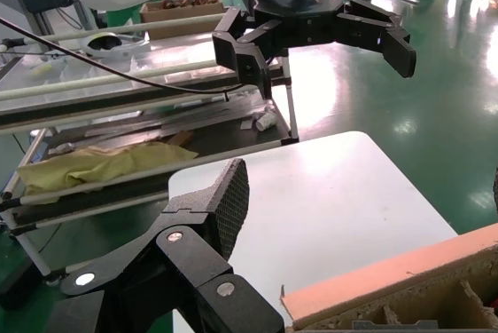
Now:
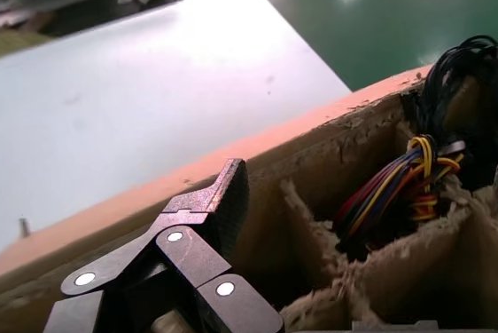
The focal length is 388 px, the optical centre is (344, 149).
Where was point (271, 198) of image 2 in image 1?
[450, 289]
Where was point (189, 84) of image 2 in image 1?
[325, 201]
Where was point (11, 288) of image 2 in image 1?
[331, 314]
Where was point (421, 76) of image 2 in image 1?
out of view
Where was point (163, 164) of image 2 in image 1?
[309, 260]
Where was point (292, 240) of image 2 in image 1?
[454, 321]
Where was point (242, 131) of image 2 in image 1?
[368, 243]
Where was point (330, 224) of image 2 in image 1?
[492, 309]
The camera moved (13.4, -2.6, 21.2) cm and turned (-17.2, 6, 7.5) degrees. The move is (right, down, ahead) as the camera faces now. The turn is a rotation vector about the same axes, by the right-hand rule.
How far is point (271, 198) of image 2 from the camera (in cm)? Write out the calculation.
Match in image 1: (450, 289)
Lens distortion: small
Corrected for the turn = (450, 289) rotated by (17.2, -6, -7.5) degrees = (411, 154)
Shift in x = 411 - 271 = 140 px
Pixels from centre = 411 - 344 = 67 px
Depth = (focal length * move right - pixels from centre * move ahead) / shift = (388 * 13.4 - 67 * 21.2) / 140 = (5199.2 - 1420.4) / 140 = 3778.8 / 140 = 27.0 cm
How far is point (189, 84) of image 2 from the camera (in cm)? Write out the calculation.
Match in image 1: (325, 201)
Lens distortion: small
Corrected for the turn = (325, 201) rotated by (17.2, -6, -7.5) degrees = (283, 89)
Shift in x = 283 - 189 = 94 px
Pixels from centre = 283 - 344 = -61 px
Depth = (focal length * move right - pixels from centre * move ahead) / shift = (388 * 13.4 - (-61) * 21.2) / 94 = (5199.2 - (-1293.2)) / 94 = 6492.4 / 94 = 69.1 cm
